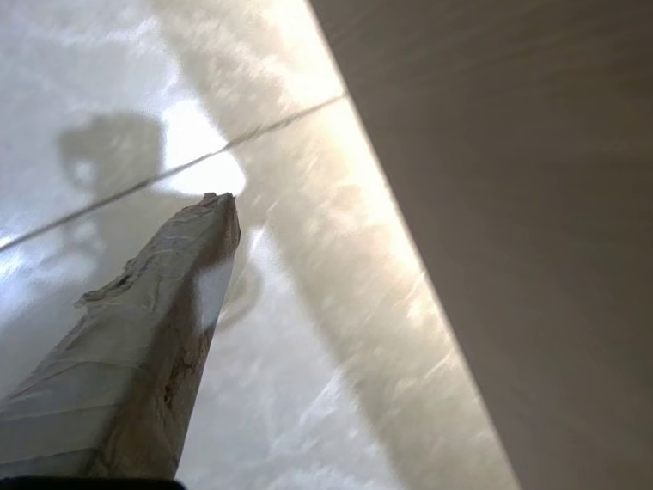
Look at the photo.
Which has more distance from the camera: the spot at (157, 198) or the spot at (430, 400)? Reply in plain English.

The spot at (430, 400) sits farther back.

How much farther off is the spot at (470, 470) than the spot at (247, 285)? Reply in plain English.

About 96 mm.

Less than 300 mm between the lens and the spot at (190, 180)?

No.

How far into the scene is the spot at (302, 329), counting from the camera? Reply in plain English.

About 600 mm from the camera.

